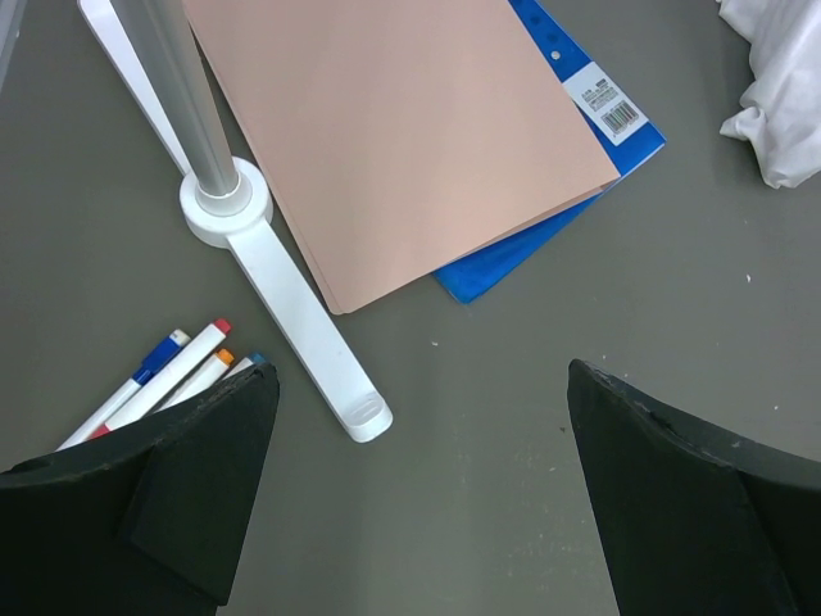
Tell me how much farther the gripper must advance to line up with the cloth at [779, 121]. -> Close to 30.6 cm.
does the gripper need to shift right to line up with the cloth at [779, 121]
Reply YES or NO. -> YES
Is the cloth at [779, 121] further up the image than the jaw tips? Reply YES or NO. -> YES.
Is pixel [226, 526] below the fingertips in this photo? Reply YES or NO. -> YES.
